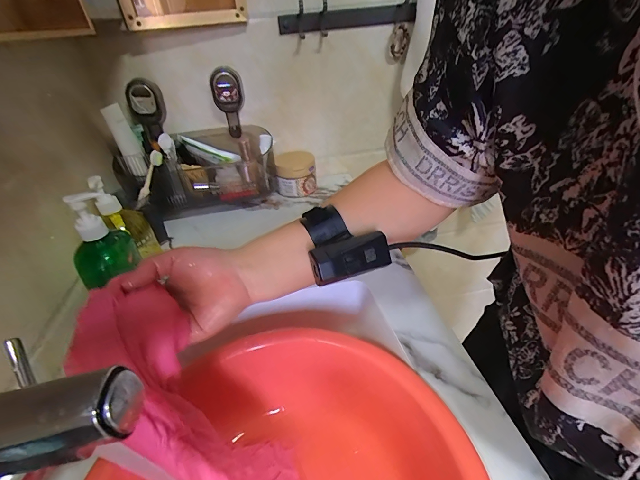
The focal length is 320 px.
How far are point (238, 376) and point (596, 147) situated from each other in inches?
17.23

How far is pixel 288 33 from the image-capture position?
63.5 cm

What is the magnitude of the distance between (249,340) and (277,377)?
0.073 metres

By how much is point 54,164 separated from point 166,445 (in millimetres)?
895

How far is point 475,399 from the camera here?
1.107ft

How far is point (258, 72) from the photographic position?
26.40 inches

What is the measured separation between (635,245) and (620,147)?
6.0 cm

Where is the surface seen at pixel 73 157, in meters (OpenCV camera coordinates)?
(-0.614, -0.206, 0.795)

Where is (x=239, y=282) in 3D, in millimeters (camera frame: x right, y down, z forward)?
(-73, 39, 289)

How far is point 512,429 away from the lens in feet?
1.022

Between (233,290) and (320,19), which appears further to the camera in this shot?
(320,19)

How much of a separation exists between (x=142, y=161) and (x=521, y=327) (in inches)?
26.29

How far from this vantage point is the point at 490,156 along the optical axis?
24.2cm

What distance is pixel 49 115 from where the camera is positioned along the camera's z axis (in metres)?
0.721

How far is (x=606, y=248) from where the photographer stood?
0.169m

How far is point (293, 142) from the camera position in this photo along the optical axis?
77.4cm

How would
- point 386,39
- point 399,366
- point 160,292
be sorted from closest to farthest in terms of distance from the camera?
point 160,292, point 399,366, point 386,39

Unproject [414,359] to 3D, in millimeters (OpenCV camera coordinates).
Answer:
(113, 143, 381)

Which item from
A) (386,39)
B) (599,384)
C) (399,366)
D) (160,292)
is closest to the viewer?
(599,384)

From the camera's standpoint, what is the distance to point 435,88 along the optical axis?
25.0cm

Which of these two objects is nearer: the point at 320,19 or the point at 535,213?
the point at 535,213

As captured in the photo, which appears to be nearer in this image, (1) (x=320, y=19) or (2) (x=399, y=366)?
(2) (x=399, y=366)

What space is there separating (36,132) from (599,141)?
1021mm
